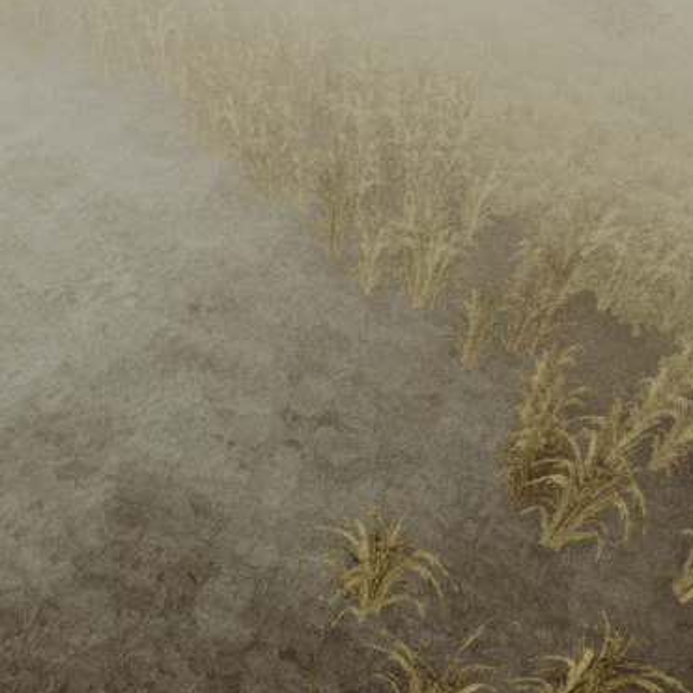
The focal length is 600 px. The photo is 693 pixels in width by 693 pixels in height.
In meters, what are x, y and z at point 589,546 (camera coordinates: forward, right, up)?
(6.23, 2.54, -2.09)

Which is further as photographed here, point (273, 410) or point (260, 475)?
point (273, 410)

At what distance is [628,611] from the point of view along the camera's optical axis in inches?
229

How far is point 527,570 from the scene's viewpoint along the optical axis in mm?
6020

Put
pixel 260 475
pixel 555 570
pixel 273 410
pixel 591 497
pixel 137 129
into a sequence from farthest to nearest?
1. pixel 137 129
2. pixel 273 410
3. pixel 260 475
4. pixel 555 570
5. pixel 591 497

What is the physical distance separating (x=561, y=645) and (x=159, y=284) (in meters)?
6.59

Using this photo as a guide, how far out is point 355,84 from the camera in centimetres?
1058

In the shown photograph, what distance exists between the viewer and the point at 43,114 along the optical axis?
447 inches

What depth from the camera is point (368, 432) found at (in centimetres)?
703

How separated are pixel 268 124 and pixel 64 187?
365 centimetres

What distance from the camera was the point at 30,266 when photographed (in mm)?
8599

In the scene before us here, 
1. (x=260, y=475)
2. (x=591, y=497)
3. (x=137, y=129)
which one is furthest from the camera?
(x=137, y=129)

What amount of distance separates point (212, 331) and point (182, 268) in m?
1.38

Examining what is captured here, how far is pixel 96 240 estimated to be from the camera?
9.06m

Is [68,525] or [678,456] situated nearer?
[68,525]

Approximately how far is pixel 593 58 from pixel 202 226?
445 inches

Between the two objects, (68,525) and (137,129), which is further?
(137,129)

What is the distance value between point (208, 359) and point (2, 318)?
280 centimetres

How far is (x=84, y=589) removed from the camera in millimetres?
5671

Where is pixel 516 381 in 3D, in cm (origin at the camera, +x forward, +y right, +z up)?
(766, 219, -46)

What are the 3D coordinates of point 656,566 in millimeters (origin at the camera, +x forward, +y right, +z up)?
(6120, 3198, -2272)

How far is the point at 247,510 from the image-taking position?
248 inches

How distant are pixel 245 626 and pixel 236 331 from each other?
3.74 metres
